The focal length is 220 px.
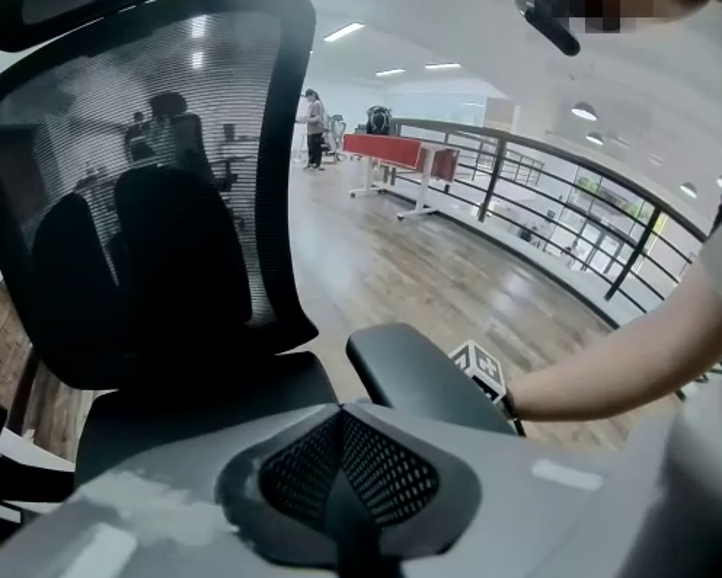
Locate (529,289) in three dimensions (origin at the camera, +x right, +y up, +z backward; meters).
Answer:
(1.275, 0.008, -1.485)

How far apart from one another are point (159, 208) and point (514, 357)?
137.4cm

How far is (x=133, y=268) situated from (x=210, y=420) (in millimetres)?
254

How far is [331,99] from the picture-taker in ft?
12.820

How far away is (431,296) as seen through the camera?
1.318 m

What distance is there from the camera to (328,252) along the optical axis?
1.611m

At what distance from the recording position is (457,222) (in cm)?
228.6

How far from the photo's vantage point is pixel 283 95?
0.197 m

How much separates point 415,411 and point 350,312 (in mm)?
1007

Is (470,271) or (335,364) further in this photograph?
(470,271)

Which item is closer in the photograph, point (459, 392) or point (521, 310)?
point (459, 392)

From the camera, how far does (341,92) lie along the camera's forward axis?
12.532 feet

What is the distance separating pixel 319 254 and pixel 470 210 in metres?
1.822

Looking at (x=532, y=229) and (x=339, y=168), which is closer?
(x=532, y=229)

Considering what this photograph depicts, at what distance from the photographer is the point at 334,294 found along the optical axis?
125.1cm

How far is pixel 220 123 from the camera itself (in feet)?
0.595

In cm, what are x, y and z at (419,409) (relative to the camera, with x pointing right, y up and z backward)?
(4.8, -9.4, -15.8)
